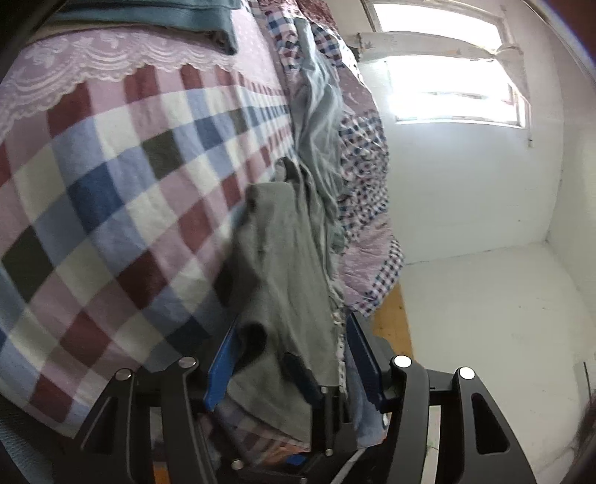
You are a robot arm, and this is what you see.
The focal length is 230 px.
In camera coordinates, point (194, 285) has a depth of 12.8cm.
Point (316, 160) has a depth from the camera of 56.1cm.
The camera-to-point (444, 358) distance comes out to 111.0cm.
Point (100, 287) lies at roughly 7.9cm from the camera.
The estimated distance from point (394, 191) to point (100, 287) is 162.6cm.
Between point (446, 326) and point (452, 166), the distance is 110.1cm.
